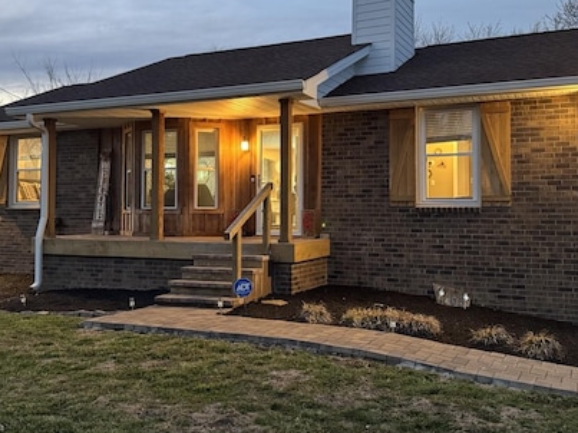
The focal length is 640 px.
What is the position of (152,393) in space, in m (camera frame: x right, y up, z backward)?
(-1.03, -1.33, -4.87)

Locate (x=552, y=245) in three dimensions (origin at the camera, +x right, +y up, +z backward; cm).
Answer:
(356, -39, -866)

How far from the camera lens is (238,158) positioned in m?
11.1

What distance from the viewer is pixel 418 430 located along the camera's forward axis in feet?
13.9

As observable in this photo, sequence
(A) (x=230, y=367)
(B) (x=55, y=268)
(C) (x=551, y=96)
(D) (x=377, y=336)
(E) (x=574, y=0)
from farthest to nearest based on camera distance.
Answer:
1. (E) (x=574, y=0)
2. (B) (x=55, y=268)
3. (C) (x=551, y=96)
4. (D) (x=377, y=336)
5. (A) (x=230, y=367)

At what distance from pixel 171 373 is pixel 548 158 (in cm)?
596

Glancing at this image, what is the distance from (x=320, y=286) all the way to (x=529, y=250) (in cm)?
305

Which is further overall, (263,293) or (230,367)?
(263,293)

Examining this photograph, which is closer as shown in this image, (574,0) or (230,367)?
(230,367)

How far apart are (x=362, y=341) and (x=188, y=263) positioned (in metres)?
4.17

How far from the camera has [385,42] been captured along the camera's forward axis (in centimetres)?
1088

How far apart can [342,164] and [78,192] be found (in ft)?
19.1

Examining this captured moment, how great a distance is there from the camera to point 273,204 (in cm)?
1074

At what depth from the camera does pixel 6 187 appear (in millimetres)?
13405

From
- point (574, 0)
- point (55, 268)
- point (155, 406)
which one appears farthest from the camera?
point (574, 0)

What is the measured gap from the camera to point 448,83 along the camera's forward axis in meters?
8.85

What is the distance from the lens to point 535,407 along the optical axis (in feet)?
15.6

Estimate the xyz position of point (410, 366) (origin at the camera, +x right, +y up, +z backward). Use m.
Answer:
(1.07, -1.31, -5.70)

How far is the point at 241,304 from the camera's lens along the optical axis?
27.1 ft

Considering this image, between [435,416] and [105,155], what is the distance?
31.1 ft

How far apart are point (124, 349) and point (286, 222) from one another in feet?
11.3

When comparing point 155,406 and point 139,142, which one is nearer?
point 155,406

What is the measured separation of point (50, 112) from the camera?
34.4ft
